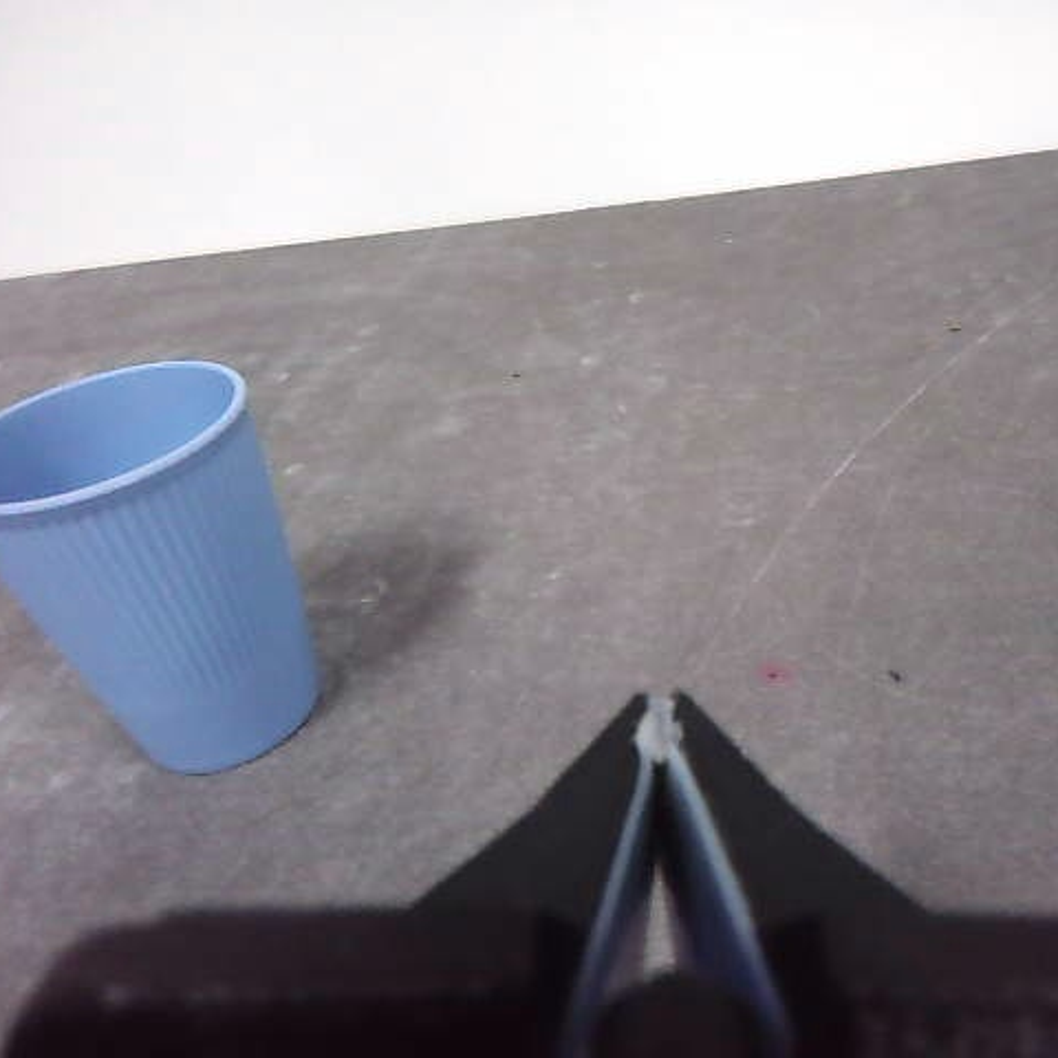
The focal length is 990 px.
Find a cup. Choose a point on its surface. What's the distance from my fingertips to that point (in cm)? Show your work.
Where the fingertips would meet: pixel (660, 717), depth ≈ 13.4 cm
Cup: pixel (117, 501), depth ≈ 24.4 cm
Ahead = object depth - fingertip depth = 24.4 - 13.4 = 11.0 cm
Right of the fingertips ≈ -13.3 cm
Down from the fingertips ≈ -3.2 cm
Total distance = √(ahead² + right² + down²) = √(11.0² + (-13.3)² + (-3.2)²) = 17.6 cm
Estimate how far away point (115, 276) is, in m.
0.763
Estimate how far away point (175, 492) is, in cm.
25.3
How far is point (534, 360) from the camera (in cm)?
52.4
